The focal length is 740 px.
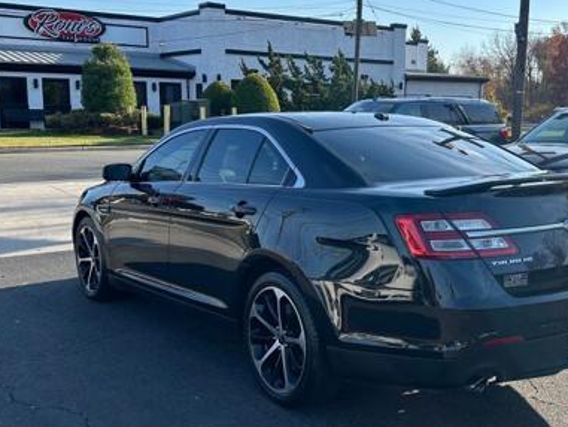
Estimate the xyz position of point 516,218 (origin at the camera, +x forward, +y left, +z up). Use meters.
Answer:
(3.55, -1.14, -0.03)

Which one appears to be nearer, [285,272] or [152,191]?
[285,272]

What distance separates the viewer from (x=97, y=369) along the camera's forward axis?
490cm

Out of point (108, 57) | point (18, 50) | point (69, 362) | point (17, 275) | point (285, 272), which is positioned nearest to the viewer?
point (285, 272)

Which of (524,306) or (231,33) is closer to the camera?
(524,306)

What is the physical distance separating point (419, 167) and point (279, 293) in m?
1.10

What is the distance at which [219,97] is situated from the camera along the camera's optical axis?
3494 centimetres

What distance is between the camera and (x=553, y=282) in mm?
3560

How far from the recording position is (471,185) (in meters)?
3.59

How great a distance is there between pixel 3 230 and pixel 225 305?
20.8 ft

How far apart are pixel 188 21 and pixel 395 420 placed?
41.8 m

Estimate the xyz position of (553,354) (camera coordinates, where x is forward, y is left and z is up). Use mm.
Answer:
(3482, -1298, -679)

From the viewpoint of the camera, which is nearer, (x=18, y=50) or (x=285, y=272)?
(x=285, y=272)

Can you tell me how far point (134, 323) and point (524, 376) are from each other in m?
3.36

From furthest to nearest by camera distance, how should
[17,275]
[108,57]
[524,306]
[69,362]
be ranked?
[108,57], [17,275], [69,362], [524,306]

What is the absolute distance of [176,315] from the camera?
6.09 m

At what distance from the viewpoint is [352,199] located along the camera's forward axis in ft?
12.4

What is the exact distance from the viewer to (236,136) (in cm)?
499

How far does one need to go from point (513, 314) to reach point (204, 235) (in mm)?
2184

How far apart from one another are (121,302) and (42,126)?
35.2 m

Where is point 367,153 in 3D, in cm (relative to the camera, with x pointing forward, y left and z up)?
(438, -50, 36)

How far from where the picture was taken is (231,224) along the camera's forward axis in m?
4.56

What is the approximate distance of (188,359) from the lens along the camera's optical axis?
16.5 feet
